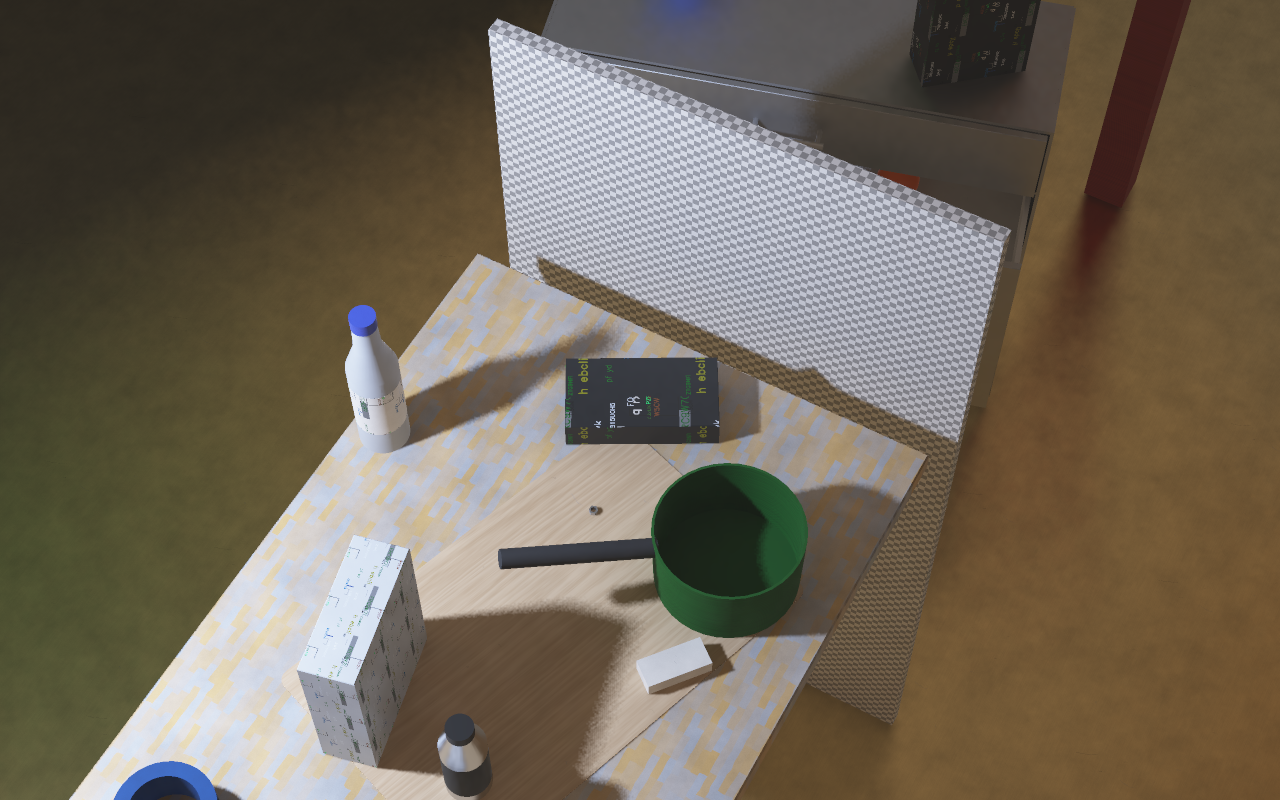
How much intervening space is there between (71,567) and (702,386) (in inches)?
54.64

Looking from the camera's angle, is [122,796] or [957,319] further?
[957,319]

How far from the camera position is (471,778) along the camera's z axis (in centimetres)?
212.4

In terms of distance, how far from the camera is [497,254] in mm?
3694

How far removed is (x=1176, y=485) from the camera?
3.424 m

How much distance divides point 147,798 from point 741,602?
0.654 meters

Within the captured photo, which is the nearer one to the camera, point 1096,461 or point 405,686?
point 405,686

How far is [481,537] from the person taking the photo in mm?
2349

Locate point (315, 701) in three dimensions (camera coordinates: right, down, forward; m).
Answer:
(-0.327, 0.304, 2.091)

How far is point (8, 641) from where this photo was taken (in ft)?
10.741

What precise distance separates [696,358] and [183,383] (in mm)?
1392

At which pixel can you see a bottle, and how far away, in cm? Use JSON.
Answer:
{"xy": [375, 385], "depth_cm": 229.7}

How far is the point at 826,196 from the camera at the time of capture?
2274 mm

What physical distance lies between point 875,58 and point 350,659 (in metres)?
1.398

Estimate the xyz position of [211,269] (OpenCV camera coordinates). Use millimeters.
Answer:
(-760, -231, 3678)

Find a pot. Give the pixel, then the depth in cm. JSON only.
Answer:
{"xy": [709, 550], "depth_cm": 233.4}

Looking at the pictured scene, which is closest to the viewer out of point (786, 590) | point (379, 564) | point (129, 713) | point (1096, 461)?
point (379, 564)

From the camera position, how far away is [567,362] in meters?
2.437

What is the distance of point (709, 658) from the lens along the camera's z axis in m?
2.244
